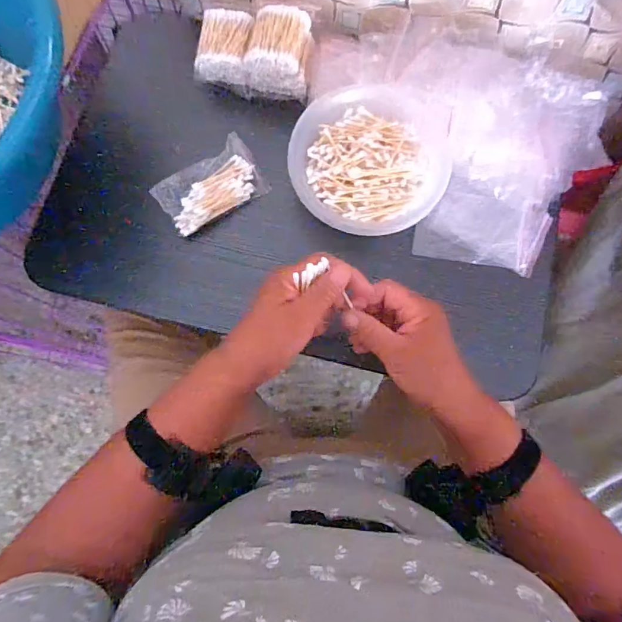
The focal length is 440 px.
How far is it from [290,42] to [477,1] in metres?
0.21

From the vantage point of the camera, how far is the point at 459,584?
0.828 ft

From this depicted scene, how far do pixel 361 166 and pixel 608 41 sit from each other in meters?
0.35

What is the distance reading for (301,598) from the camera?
233 mm

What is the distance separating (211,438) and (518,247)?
1.273ft

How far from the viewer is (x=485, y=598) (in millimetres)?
247

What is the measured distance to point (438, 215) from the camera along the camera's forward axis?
509mm

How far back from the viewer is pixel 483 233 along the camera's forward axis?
19.96 inches

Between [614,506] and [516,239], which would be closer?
[516,239]

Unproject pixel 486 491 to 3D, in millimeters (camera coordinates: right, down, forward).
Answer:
(145, 149, 368)

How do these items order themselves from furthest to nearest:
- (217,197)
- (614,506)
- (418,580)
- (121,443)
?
(614,506), (217,197), (121,443), (418,580)

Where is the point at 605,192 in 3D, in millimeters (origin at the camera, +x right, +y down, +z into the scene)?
(415, -167, 615)

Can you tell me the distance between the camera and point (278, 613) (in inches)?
8.82

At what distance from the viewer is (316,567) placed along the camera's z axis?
250 millimetres

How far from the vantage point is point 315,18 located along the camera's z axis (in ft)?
1.72

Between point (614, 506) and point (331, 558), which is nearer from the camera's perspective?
point (331, 558)

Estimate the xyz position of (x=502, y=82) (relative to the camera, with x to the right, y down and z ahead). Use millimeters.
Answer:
(207, -248, 471)

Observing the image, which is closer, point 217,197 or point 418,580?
point 418,580

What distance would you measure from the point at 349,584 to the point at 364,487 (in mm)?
128

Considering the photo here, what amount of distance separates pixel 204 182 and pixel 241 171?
4.5cm

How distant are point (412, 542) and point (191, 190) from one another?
0.41 metres

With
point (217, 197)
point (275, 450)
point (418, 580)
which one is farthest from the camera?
point (217, 197)

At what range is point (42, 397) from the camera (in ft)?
3.08
